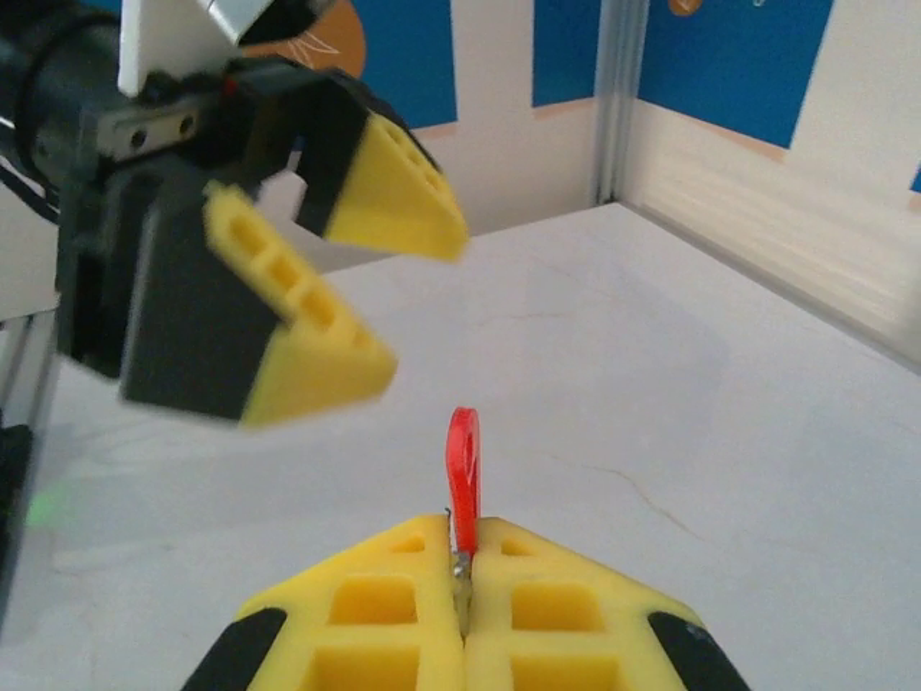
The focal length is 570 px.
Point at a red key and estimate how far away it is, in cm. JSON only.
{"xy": [462, 454], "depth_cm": 7.8}
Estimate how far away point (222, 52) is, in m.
0.177
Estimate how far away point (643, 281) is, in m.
0.629
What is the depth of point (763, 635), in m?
0.318
